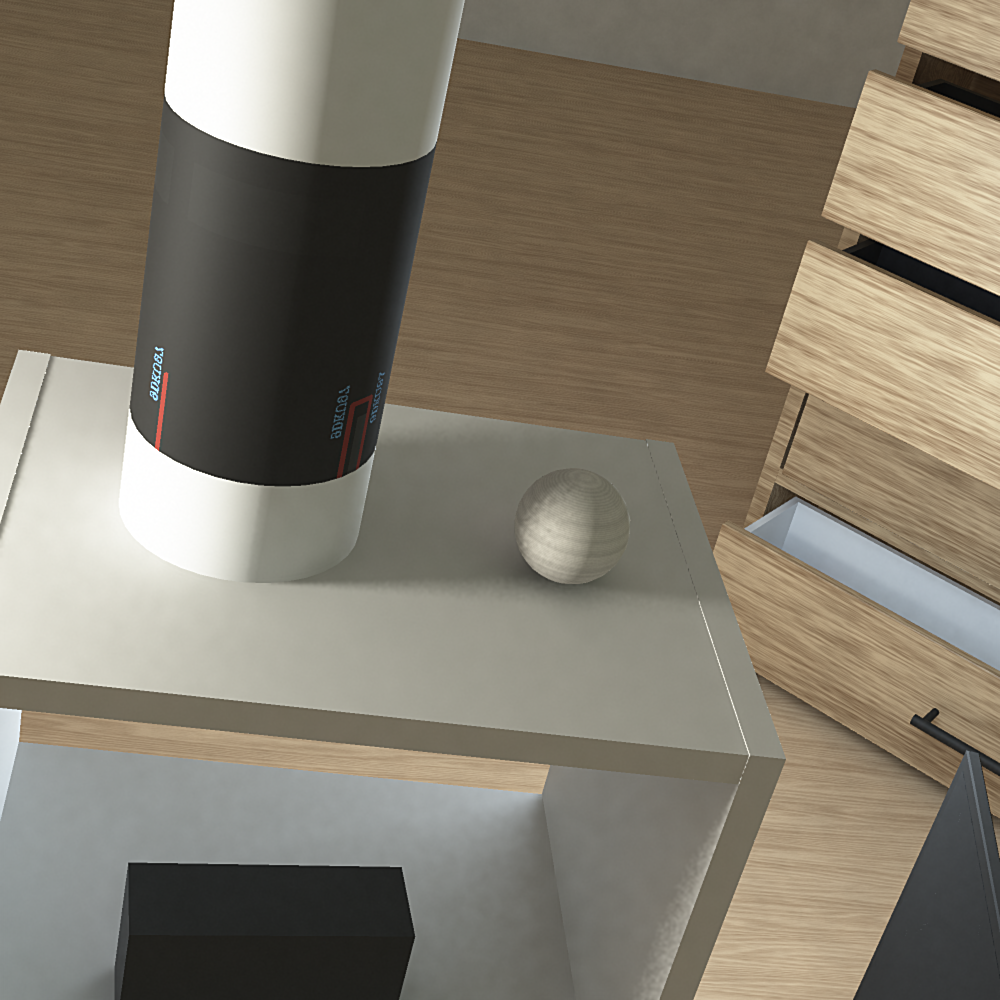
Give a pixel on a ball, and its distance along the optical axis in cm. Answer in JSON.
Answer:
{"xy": [572, 526], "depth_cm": 59.8}

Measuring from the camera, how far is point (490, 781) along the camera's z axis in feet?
4.932

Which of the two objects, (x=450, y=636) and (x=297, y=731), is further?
(x=450, y=636)

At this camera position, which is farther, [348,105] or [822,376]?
[822,376]

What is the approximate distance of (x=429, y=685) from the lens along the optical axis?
0.555 m

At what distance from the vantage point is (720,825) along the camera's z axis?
1.896 ft

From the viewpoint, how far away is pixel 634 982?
2.134 feet

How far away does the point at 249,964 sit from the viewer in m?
0.652

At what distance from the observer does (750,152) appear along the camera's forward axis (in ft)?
10.666

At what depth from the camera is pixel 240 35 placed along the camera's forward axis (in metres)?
0.489

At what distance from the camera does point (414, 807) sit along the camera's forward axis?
81.3cm

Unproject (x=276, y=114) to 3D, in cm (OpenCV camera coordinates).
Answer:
(-6.6, -11.4, 49.7)

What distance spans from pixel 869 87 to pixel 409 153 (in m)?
1.010

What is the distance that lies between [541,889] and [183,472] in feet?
1.040

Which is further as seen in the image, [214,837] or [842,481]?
[842,481]

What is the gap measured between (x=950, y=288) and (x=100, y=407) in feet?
3.689

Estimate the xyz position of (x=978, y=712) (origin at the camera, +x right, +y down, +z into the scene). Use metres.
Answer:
(0.446, 0.198, 1.562)

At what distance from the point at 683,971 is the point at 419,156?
30.7cm
